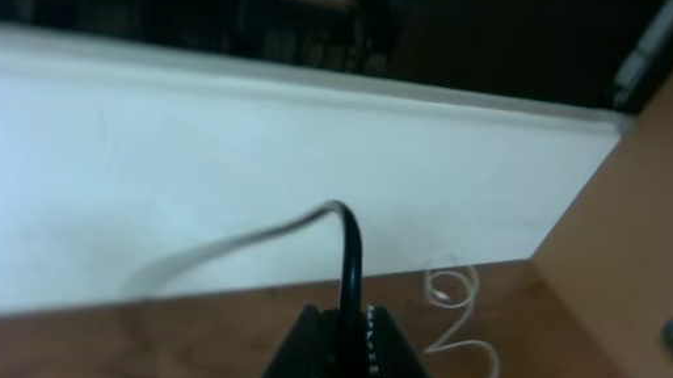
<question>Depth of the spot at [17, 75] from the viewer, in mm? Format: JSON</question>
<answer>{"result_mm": 409}</answer>
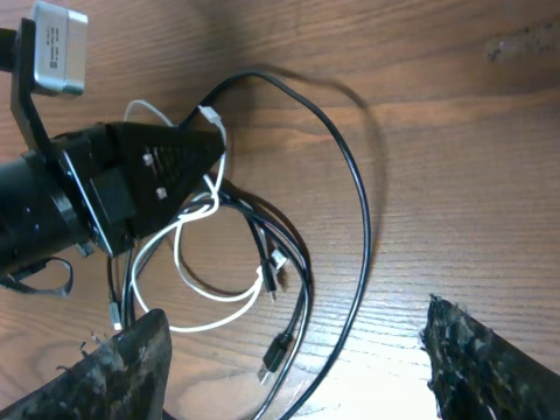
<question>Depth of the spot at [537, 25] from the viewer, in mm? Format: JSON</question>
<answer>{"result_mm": 221}</answer>
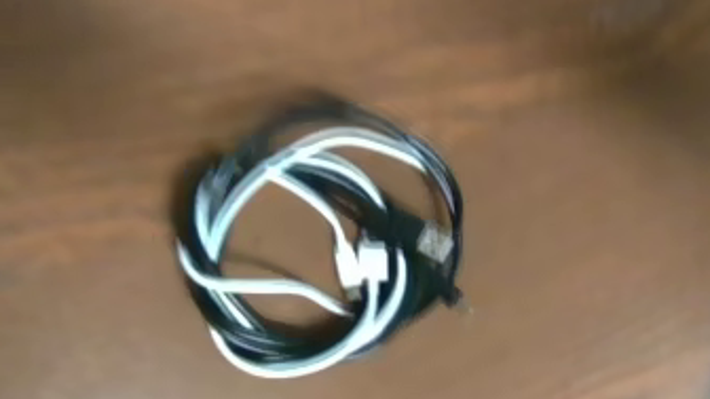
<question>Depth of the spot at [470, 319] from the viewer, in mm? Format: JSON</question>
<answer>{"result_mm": 370}</answer>
